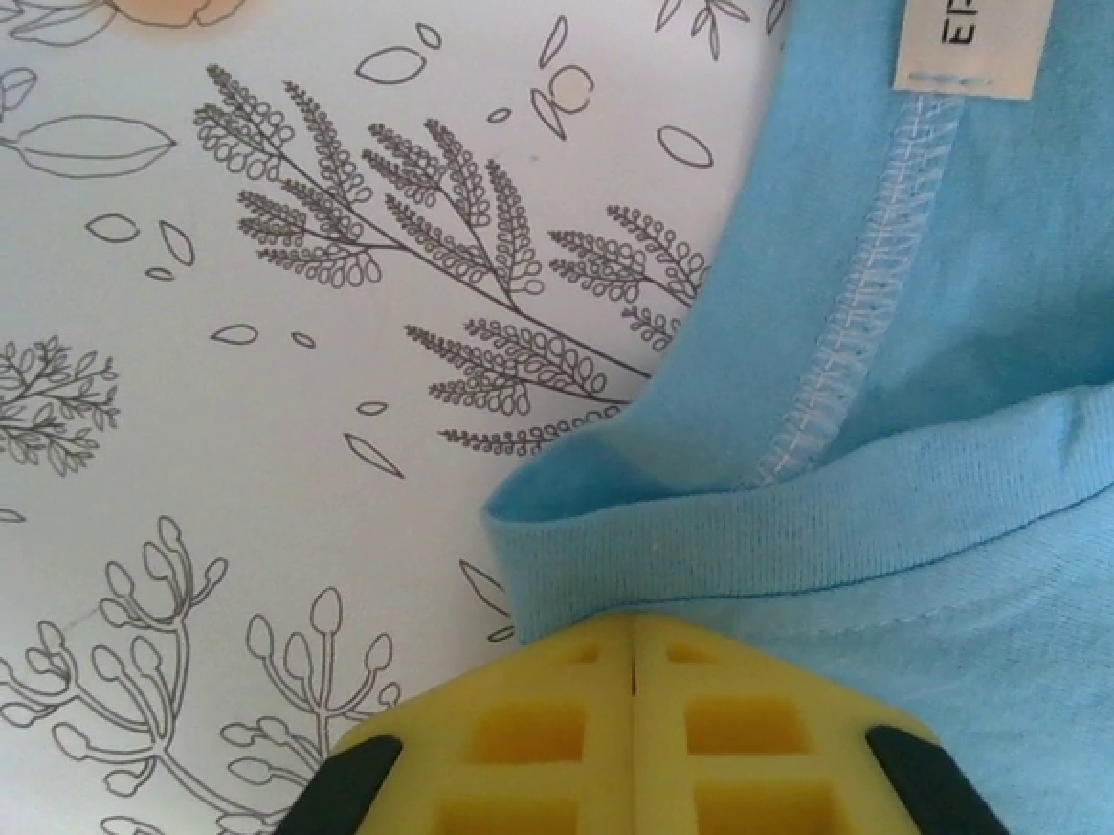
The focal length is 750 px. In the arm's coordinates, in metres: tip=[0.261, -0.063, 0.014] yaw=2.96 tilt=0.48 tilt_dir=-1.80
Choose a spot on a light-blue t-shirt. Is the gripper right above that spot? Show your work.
Light-blue t-shirt: at (915, 460)
Going straight down, the gripper lands at: (633, 648)
Error right in the image ≈ 0.035 m
Error up in the image ≈ 0.024 m
Image right, in the arm's axes = (cos(yaw), sin(yaw)) = (cos(2.96), sin(2.96)) = (-0.984, 0.181)
Image up, in the arm's axes = (-sin(yaw), cos(yaw)) = (-0.181, -0.984)
Move = error right × image right + error up × image up = 0.035 × (-0.984, 0.181) + 0.024 × (-0.181, -0.984) = (-0.039, -0.017) m
New position = tip + move = (0.261, -0.063) + (-0.039, -0.017) = (0.222, -0.080) m
Distance to move = √((-0.039)² + (-0.017)²) = 0.043 m
Lined up (within 0.02 m)? 0.043 ≥ 0.02, so no
